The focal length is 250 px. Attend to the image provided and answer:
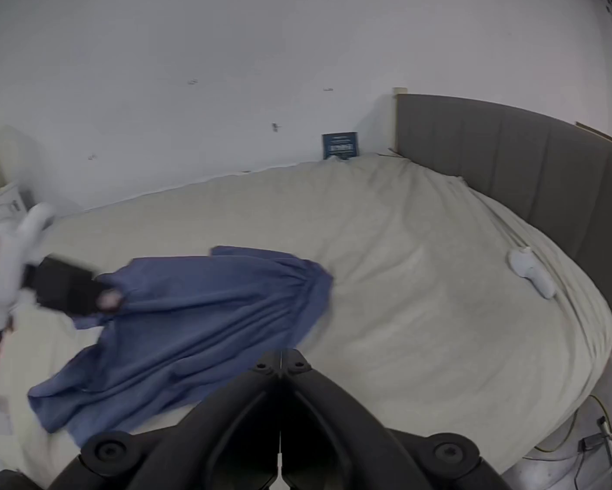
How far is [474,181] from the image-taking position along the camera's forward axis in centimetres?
67.3

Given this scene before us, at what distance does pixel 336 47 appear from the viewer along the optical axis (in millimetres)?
896

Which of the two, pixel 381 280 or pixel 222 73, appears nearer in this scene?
pixel 381 280

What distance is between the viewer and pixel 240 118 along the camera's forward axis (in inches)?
39.85

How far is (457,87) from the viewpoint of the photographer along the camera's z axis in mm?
1041

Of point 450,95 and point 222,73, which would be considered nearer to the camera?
point 222,73

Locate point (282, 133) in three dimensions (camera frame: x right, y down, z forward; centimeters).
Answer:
(-10.1, -52.4, 108.4)

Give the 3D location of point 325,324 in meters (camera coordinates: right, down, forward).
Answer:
(0.032, 0.119, 0.362)

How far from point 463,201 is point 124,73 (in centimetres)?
147.7

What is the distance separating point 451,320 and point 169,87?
1.31 metres

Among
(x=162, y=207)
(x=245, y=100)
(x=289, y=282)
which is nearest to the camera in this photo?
(x=289, y=282)

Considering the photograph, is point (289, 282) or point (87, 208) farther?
point (87, 208)

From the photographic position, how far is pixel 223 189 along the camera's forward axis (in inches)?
36.02

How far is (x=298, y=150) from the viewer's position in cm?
113.8

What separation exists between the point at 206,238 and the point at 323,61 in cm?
95.1

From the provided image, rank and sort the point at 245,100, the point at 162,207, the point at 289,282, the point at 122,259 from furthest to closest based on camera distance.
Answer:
the point at 245,100 → the point at 162,207 → the point at 122,259 → the point at 289,282

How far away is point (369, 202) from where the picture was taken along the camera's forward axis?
68.7 cm

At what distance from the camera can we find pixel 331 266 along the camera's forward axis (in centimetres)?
47.1

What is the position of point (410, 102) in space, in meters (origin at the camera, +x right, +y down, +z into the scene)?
(0.498, -0.655, 0.969)

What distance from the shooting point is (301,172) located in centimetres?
99.5

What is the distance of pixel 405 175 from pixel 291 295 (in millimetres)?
689

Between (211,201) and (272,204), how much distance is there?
249 millimetres

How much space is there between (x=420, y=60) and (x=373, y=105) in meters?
0.39
